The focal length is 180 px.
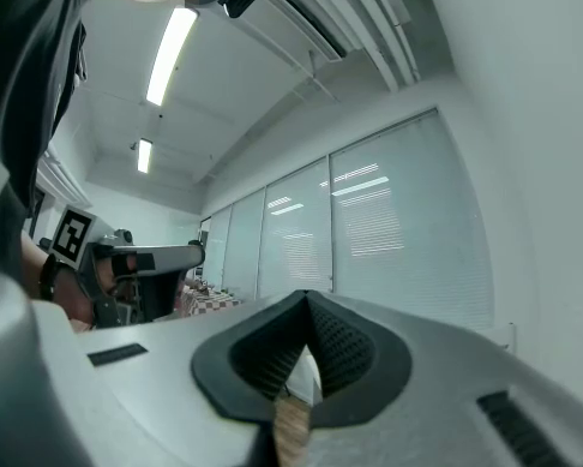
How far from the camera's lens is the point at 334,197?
1.603 meters

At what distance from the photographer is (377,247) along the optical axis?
123.4cm

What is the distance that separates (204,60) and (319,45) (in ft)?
5.037

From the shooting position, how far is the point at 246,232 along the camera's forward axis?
2731 mm

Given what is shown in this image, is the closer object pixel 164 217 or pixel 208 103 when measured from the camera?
pixel 208 103

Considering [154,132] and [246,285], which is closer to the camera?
[246,285]

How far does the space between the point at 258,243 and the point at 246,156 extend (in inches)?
77.34

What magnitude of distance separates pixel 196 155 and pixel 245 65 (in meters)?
2.552

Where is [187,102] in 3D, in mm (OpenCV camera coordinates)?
(-1677, -1966, 2171)

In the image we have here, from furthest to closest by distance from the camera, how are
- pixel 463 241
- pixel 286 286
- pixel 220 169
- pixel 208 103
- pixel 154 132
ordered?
pixel 220 169, pixel 154 132, pixel 208 103, pixel 286 286, pixel 463 241

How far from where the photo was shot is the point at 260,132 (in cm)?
304.2

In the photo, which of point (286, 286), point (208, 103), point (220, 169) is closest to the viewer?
point (286, 286)

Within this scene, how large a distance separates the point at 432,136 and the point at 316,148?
3.955 feet

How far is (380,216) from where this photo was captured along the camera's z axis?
48.94 inches

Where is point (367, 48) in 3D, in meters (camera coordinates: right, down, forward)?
(0.571, -1.386, 0.869)

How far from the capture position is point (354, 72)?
156.3 cm

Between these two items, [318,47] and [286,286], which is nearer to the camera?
[318,47]

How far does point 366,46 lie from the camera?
0.850m

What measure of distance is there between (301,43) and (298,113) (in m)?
0.994

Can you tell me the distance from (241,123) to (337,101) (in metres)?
1.690

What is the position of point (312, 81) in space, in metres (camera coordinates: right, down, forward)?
(0.256, -2.007, 1.870)

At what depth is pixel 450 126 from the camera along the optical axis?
848mm

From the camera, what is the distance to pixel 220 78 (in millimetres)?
1792
